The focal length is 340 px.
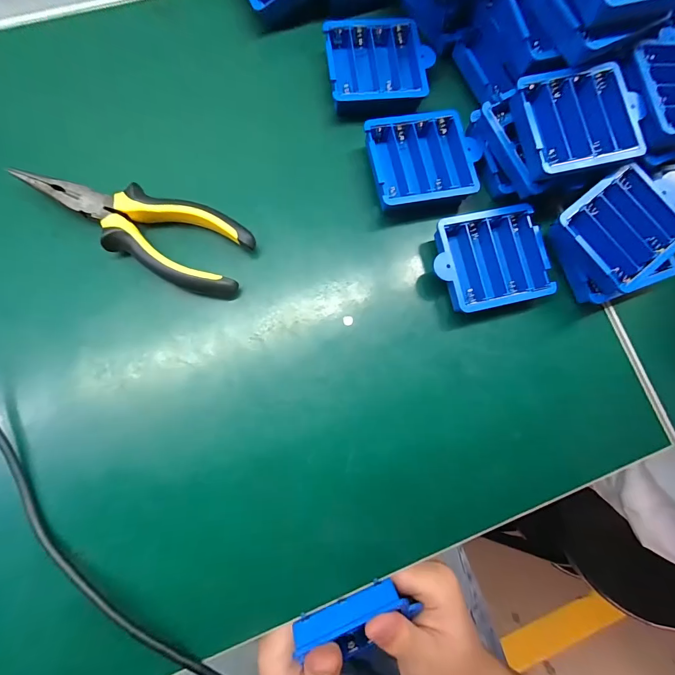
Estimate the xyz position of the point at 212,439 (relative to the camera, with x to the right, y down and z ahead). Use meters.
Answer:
(-0.080, 0.066, 0.221)

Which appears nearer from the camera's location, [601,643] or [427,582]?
[427,582]

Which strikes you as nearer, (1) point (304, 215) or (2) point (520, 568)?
(1) point (304, 215)

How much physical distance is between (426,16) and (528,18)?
0.075 meters

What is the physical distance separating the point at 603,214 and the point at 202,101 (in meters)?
0.290

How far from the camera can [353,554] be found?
8.17 inches

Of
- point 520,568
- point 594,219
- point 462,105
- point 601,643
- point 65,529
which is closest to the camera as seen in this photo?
point 65,529

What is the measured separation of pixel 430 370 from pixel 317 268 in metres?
0.106

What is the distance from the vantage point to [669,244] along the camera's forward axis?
0.219 metres

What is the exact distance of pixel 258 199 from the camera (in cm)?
24.4

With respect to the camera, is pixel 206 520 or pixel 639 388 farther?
pixel 639 388

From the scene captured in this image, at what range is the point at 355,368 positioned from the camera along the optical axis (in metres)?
0.229

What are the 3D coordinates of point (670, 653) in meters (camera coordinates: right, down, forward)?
(0.971, 0.921, 1.005)

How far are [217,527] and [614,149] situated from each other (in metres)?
0.336

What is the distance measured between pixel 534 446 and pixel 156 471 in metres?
0.247

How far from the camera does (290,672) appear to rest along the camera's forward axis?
0.658 feet

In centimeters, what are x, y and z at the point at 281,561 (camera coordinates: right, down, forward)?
(-3.3, 13.3, 20.5)

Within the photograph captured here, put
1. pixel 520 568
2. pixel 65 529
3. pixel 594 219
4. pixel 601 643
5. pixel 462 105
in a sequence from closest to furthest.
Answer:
pixel 65 529 → pixel 594 219 → pixel 462 105 → pixel 520 568 → pixel 601 643

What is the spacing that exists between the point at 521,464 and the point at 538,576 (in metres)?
0.981

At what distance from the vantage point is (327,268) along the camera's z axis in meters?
0.241

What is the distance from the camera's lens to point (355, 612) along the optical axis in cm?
20.0

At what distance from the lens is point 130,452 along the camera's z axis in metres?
0.216

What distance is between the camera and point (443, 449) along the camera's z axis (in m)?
0.230
